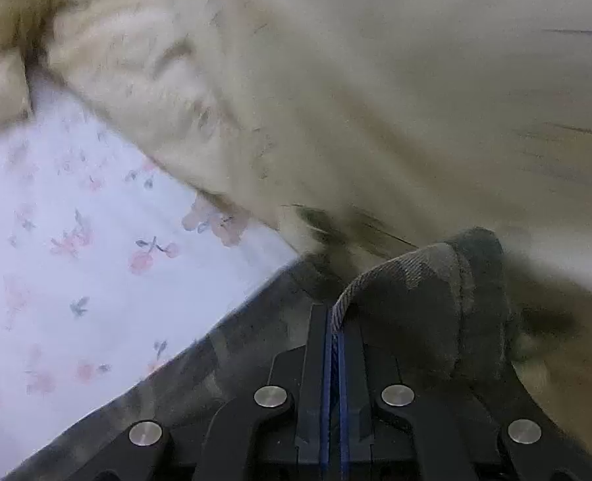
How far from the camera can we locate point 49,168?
405 millimetres

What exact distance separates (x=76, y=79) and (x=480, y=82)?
1.713ft

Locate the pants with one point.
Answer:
[419, 302]

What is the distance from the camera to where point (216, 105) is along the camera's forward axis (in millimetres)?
299

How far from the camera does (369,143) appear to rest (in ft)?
0.495

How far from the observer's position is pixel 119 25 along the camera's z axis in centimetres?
37.6

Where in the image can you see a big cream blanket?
(484, 6)

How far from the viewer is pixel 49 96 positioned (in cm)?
49.1

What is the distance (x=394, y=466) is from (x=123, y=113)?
40.3 centimetres

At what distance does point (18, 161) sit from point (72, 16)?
214 millimetres

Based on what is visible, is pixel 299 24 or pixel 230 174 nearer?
pixel 299 24

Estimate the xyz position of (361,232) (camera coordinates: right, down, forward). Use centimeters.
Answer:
(3.2, -0.4, 20.0)

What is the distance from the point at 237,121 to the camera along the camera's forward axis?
283 mm

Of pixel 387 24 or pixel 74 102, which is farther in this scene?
pixel 74 102

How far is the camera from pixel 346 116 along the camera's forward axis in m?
0.152

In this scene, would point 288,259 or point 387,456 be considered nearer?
point 387,456

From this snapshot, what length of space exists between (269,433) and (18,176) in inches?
19.60

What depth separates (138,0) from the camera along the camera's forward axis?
369mm

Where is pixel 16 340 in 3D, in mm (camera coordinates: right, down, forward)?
(-263, 97, 305)
